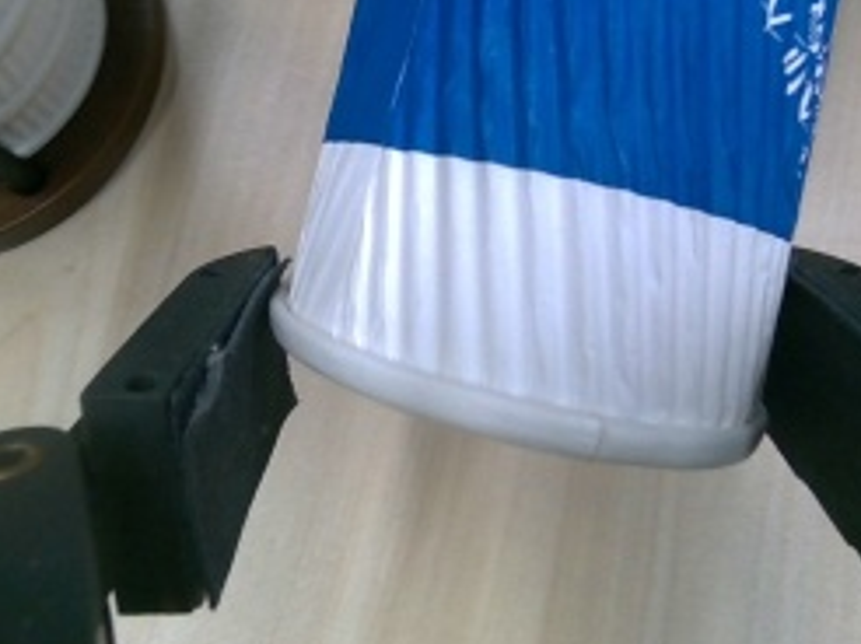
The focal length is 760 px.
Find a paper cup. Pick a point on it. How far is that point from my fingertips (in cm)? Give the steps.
Where the fingertips would meet: pixel (513, 299), depth ≈ 11.4 cm
Paper cup: pixel (533, 292), depth ≈ 6.9 cm
Ahead = object depth - fingertip depth = 6.9 - 11.4 = -4.5 cm
Right of the fingertips ≈ -0.2 cm
Down from the fingertips ≈ -0.4 cm
Straight-line distance = √(ahead² + right² + down²) = √((-4.5)² + (-0.2)² + (-0.4)²) = 4.5 cm
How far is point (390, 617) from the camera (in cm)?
16.4
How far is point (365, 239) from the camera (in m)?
0.072
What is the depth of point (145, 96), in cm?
18.4
